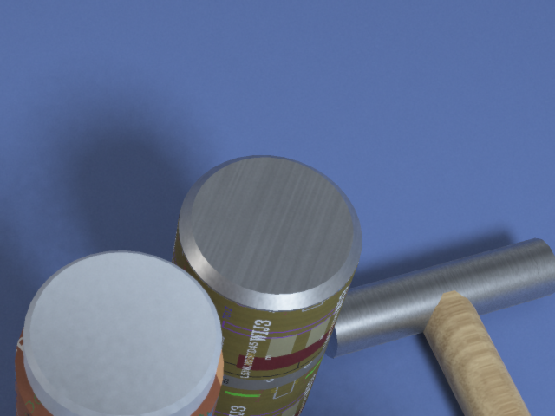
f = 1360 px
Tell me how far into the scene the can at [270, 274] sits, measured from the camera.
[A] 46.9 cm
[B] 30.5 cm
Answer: A
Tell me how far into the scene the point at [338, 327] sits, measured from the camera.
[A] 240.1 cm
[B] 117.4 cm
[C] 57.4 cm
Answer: C
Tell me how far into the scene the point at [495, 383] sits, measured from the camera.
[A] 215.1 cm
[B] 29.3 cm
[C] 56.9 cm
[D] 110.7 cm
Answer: C
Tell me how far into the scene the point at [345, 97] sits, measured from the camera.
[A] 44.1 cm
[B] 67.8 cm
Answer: B
